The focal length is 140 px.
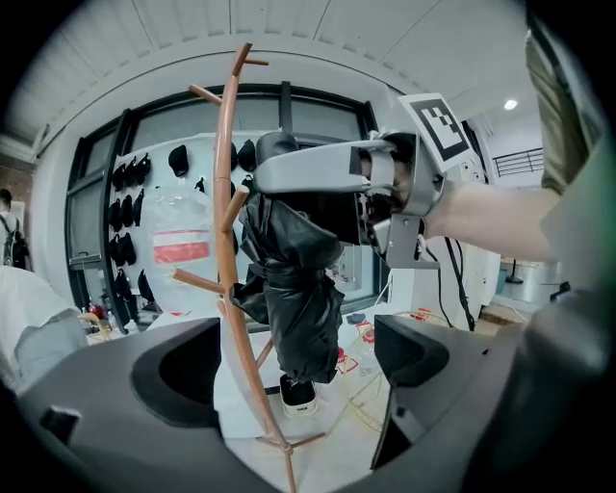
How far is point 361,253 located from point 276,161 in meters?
1.465

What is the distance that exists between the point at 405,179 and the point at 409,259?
7.5 centimetres

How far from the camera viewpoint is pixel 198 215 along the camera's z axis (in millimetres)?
412

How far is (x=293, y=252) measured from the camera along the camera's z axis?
0.114 m

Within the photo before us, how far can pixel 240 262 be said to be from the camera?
101.0 centimetres

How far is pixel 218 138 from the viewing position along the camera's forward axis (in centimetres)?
21.1

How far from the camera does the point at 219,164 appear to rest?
0.215 metres

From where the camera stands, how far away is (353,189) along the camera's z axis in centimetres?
10.7

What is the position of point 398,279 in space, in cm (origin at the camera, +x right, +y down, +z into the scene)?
(86.0, 31.2, 119.8)

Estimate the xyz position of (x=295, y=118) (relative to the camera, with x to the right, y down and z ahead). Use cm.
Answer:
(-9.5, -117.9, 108.7)

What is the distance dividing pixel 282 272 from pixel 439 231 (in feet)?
0.549

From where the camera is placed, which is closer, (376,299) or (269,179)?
(269,179)

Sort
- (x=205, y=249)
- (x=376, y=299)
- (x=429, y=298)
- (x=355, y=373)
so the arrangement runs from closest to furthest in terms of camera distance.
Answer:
1. (x=205, y=249)
2. (x=355, y=373)
3. (x=429, y=298)
4. (x=376, y=299)

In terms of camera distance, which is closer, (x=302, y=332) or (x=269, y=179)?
(x=269, y=179)

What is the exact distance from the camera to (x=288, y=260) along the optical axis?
4.73 inches

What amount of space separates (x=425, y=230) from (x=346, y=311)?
1.302m

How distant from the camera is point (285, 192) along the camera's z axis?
111mm

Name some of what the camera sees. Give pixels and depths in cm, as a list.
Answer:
- pole (226, 251): 23.2 cm
